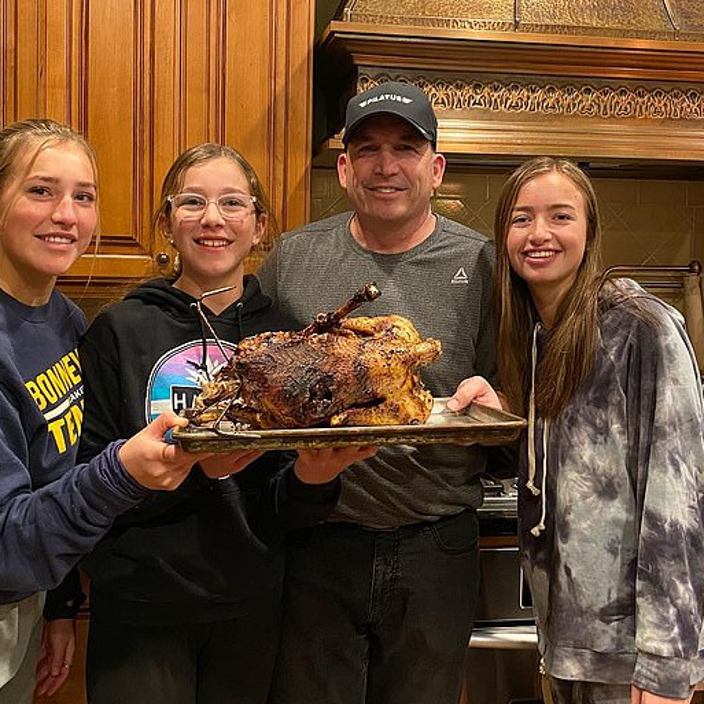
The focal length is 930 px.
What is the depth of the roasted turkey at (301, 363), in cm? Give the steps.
Opposite edges: (187, 411), (433, 403)
Real size ≈ 30.8 cm
Apparent size = √((433 − 187)² + (411 − 403)²) = 246 px
Depth = focal length × real size ÷ apparent size = 930 × 30.8 ÷ 246 = 116.4 cm
